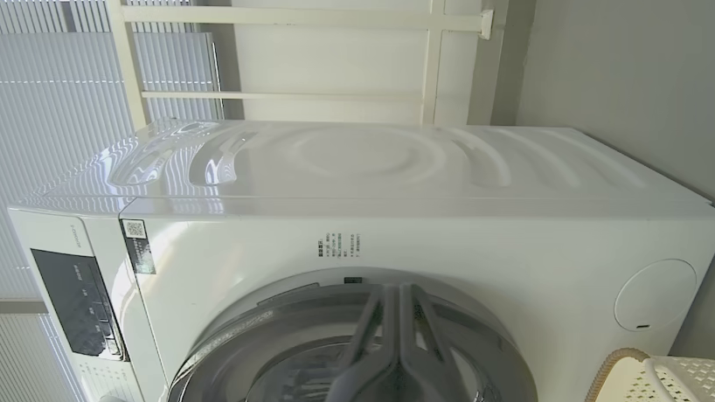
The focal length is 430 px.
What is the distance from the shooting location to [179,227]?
41.3 cm

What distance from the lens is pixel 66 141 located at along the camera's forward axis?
1.283 metres

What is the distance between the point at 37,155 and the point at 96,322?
3.609 ft

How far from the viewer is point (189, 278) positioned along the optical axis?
16.87 inches

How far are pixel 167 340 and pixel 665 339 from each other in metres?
0.563

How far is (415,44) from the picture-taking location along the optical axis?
107.4cm

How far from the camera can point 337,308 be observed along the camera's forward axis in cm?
39.7

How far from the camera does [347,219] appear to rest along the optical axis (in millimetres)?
416

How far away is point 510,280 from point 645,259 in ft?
0.475

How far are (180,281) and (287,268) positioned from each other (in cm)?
10.7

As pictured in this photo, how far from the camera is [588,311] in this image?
0.449 meters

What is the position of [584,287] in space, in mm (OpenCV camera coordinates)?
(239, 92, 436)

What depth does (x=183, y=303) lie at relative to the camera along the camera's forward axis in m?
0.438

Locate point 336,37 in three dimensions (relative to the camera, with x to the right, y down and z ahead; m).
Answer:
(-0.050, -0.396, 1.069)

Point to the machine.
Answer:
(481, 238)
